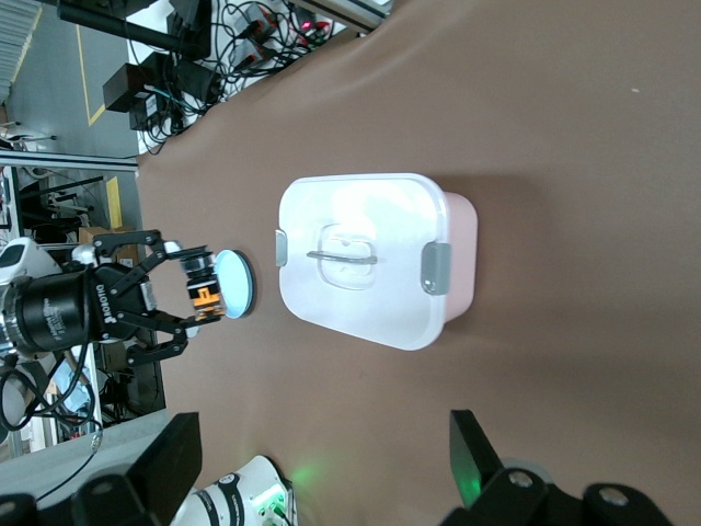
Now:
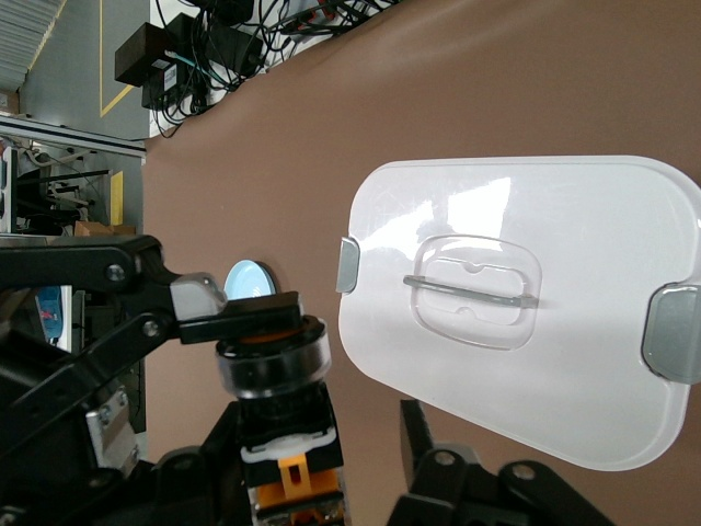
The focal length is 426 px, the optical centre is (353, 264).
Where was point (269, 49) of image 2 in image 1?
[227, 82]
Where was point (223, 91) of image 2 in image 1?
[195, 115]
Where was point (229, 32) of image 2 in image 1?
[194, 68]
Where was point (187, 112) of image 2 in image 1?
[168, 132]
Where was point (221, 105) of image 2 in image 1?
[194, 127]
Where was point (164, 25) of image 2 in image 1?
[139, 62]
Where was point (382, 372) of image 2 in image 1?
[307, 314]
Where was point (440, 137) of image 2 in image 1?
[346, 151]
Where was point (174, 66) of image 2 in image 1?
[153, 96]
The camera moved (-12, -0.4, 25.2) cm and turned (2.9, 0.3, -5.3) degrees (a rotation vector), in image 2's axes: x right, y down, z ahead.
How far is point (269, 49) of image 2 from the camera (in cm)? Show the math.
Match in image 1: (227, 82)
Lens distortion: small
With the camera's turn undone = (227, 82) rotated by (-2.9, -0.3, 5.3) degrees = (243, 96)
Disparity in y = 96 - 49 = 47 px
Pixels from centre = 96 - 264 = -168 px
Depth = (focal length · move down - pixels from centre · move ahead) / disparity = (426 · (-0.4) - (-168) · 25.2) / 47 = (-170.4 - (-4233.6)) / 47 = 4063.2 / 47 = 86.5 cm
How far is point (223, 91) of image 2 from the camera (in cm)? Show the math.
Match in image 1: (195, 115)
Lens distortion: small
With the camera's turn undone = (195, 115) rotated by (-2.9, -0.3, 5.3) degrees = (208, 125)
Disparity in y = 125 - 91 = 34 px
Pixels from centre = 125 - 264 = -139 px
Depth = (focal length · move down - pixels from centre · move ahead) / disparity = (426 · (-0.4) - (-139) · 25.2) / 34 = (-170.4 - (-3502.8)) / 34 = 3332.4 / 34 = 98.0 cm
